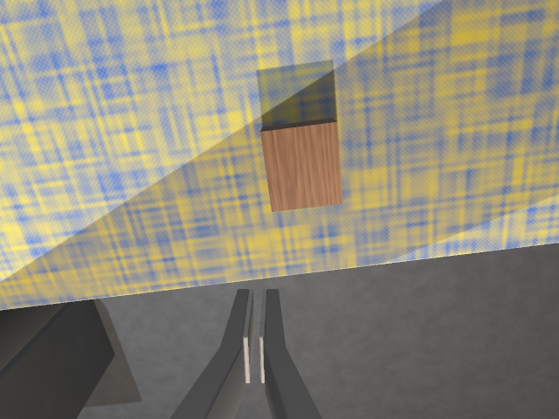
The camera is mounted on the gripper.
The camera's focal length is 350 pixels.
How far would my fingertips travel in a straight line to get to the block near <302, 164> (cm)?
About 8.6 cm from the block near <302, 164>.
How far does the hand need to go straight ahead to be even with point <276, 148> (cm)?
About 7.6 cm, forward only.
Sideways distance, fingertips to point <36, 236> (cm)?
It comes to 14.9 cm to the left.
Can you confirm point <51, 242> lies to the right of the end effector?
nope
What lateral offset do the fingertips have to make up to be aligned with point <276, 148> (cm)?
That's 0.6 cm to the right.
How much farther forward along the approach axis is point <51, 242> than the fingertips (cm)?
Point <51, 242> is 9.8 cm ahead.
